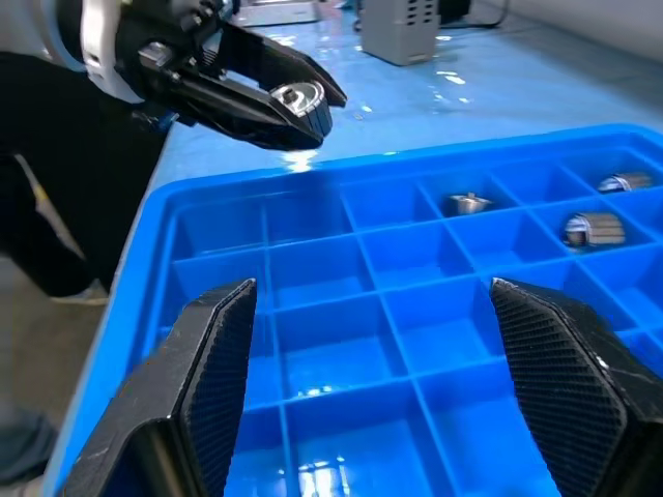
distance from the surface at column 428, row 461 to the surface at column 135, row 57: 21.8 cm
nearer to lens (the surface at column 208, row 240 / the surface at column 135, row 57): The surface at column 135, row 57
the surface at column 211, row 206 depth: 26.0 cm
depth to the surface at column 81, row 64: 21.4 cm
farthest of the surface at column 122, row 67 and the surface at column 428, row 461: The surface at column 122, row 67
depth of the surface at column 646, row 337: 17.6 cm
